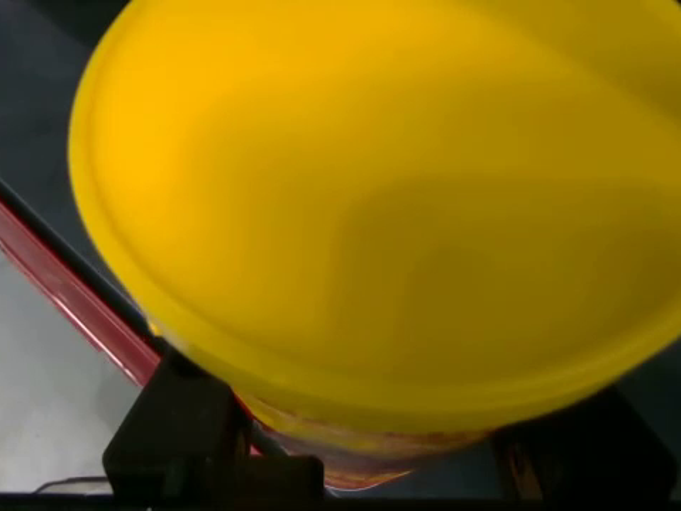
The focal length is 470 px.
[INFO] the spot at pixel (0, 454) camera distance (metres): 1.054
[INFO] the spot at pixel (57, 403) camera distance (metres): 1.097
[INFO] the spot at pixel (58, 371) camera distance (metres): 1.126
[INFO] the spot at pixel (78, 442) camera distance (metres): 1.067
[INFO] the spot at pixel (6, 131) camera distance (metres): 0.353
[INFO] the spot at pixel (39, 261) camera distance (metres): 0.306
